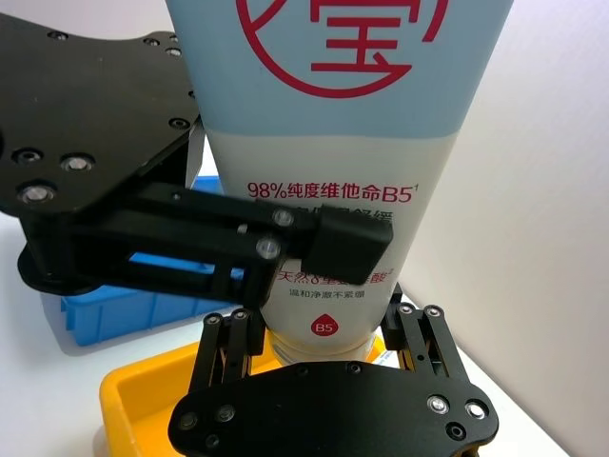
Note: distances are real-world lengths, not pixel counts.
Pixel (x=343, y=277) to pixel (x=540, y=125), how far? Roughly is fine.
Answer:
16 inches
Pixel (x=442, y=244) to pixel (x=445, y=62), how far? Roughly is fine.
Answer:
19 inches
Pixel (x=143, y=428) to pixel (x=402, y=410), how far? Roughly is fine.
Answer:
11 inches
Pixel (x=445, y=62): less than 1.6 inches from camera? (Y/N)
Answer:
N
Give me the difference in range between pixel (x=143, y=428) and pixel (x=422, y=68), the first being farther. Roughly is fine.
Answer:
9 inches
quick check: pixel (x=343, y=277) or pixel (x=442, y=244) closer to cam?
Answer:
Pixel (x=343, y=277)
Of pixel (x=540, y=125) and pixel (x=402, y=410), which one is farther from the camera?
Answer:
Pixel (x=540, y=125)
